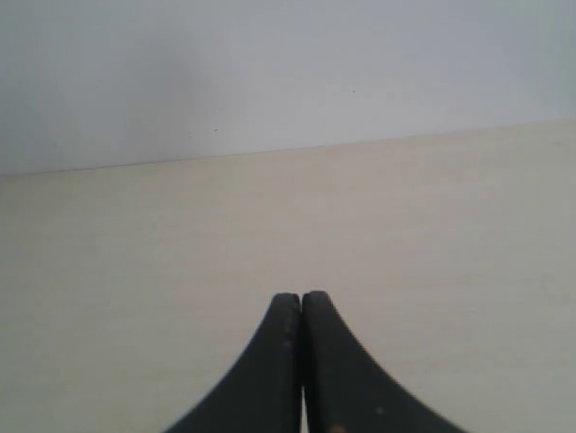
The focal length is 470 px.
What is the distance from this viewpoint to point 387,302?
41.4cm

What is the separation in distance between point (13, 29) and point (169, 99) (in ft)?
0.713

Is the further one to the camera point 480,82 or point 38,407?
point 480,82

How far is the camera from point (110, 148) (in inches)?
28.63

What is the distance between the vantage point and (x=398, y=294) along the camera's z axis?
42.1 centimetres

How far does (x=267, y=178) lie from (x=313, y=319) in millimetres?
550

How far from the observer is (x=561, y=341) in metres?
0.360

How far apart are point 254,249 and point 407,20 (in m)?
0.367

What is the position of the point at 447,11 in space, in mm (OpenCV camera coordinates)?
(207, -267, 605)

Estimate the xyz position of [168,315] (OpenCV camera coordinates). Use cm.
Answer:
(-10.6, 8.8, 42.9)

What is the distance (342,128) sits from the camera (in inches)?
27.56

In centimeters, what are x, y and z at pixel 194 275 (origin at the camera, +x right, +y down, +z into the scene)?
(-9.3, 5.9, 47.6)

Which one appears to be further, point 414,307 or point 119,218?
point 119,218

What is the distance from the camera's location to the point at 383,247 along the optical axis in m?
0.482

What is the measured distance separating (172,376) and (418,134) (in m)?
0.505

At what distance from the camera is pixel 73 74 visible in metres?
0.663

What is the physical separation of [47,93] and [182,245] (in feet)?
1.134

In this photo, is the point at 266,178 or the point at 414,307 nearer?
the point at 414,307

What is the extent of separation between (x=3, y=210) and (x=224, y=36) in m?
0.374

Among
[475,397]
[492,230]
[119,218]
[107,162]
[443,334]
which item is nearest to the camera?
[475,397]

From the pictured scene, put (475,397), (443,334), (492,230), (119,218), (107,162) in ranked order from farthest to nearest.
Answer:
(107,162)
(119,218)
(492,230)
(443,334)
(475,397)

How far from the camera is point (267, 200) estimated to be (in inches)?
23.34

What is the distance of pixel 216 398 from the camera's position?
0.245 ft
